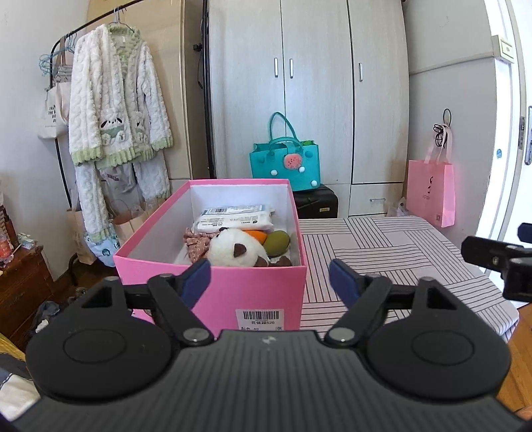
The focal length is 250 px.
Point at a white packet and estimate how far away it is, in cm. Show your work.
Position in the image: (233, 219)
Endpoints: (196, 219), (270, 218)
Size in the image = √((270 - 196)² + (219 - 218)²) = 74 px
Actual size ≈ 13.1 cm
Distance = focal length · actual size / size in the image = 250 · 13.1 / 74 = 44.3 cm
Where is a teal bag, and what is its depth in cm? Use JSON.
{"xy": [286, 166], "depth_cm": 98.8}
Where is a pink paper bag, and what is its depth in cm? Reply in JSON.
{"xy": [431, 191], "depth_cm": 88.2}
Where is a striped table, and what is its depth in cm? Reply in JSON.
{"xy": [382, 246], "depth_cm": 42.6}
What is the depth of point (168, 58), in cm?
103.9
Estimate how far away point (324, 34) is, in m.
0.948
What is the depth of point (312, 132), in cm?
112.7
